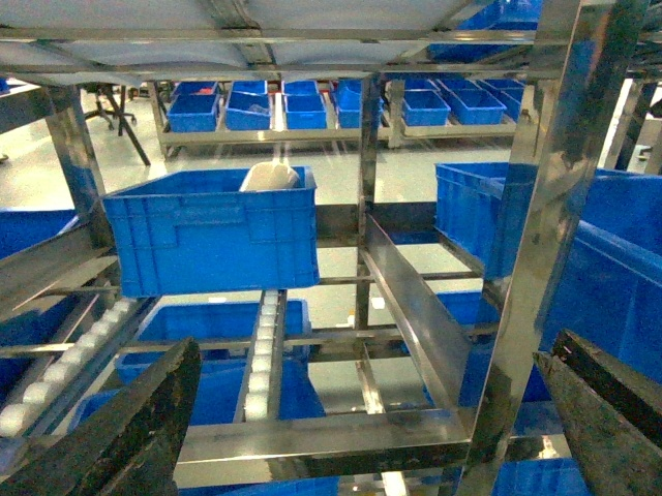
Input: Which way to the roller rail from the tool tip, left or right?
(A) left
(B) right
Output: (A)
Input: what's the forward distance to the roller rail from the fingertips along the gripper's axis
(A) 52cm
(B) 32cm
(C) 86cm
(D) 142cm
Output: (B)
